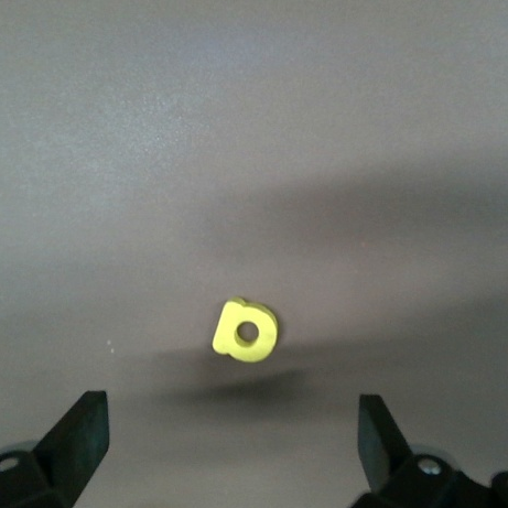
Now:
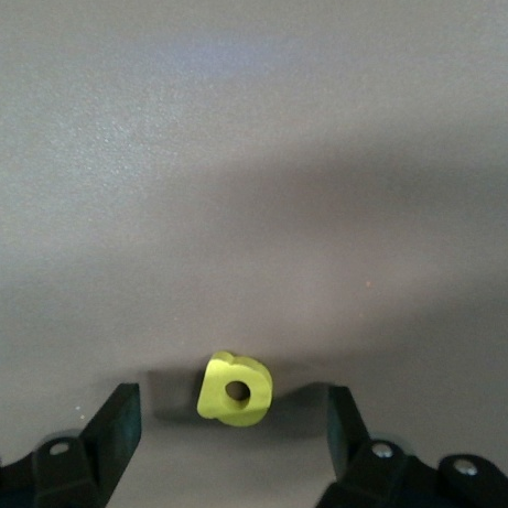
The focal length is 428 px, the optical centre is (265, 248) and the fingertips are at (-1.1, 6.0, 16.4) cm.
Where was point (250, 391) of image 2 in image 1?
[259, 331]
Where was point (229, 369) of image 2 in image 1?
[242, 311]
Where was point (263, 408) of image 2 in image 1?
[269, 346]
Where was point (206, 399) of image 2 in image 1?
[220, 337]
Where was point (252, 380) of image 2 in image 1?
[261, 322]
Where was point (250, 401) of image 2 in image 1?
[258, 340]
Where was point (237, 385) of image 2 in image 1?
[248, 325]
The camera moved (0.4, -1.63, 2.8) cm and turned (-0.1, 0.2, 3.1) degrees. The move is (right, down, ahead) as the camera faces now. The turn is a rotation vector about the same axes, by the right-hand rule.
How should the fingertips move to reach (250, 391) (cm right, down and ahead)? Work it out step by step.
In image 1: (259, 331)
Lens distortion: small
Corrected for the turn = (259, 331) rotated by (0.1, -0.2, -3.1) degrees = (262, 330)
Disparity in y = 330 - 391 = -61 px
Pixels from centre = 330 - 248 = 82 px
Depth = (focal length × move down - pixels from centre × move ahead) / disparity = (428 × (-1.63) - 82 × 2.8) / (-61) = (-697.64 - 229.6) / (-61) = -927.24 / (-61) = 15.2 cm
Right of the camera = (x - centre x) × depth / focal length = (250 - 265) × 15.2 / 428 = -0.5 cm
Down from the camera = (y - centre y) × depth / focal length = (391 - 248) × 15.2 / 428 = 5.1 cm
Offset = (right, down, depth) - fingertips = (-0.5, 5.1, 15.2) - (-1.1, 6.0, 16.4) = (0.6, -0.9, -1.2) cm
Is that point where the fingertips would close? yes
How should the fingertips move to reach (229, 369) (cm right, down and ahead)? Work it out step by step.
In image 1: (242, 311)
Lens distortion: small
Corrected for the turn = (242, 311) rotated by (0.1, -0.2, -3.1) degrees = (244, 311)
Disparity in y = 311 - 369 = -58 px
Pixels from centre = 311 - 248 = 63 px
Depth = (focal length × move down - pixels from centre × move ahead) / disparity = (428 × (-1.63) - 63 × 2.8) / (-58) = (-697.64 - 176.4) / (-58) = -874.04 / (-58) = 15.1 cm
Right of the camera = (x - centre x) × depth / focal length = (229 - 265) × 15.1 / 428 = -1.3 cm
Down from the camera = (y - centre y) × depth / focal length = (369 - 248) × 15.1 / 428 = 4.3 cm
Offset = (right, down, depth) - fingertips = (-1.3, 4.3, 15.1) - (-1.1, 6.0, 16.4) = (-0.2, -1.7, -1.3) cm
Is that point where the fingertips would close? no
